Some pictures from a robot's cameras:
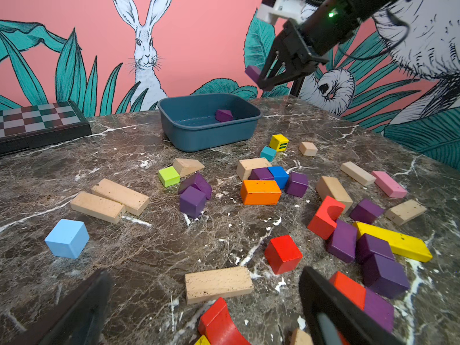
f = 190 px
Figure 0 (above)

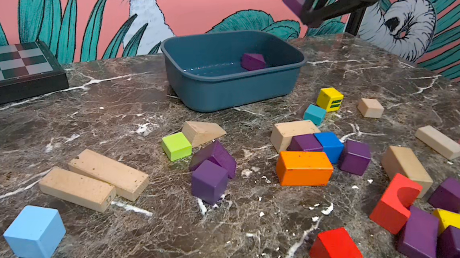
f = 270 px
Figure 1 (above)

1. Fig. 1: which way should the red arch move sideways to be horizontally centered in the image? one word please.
left
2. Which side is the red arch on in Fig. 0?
right
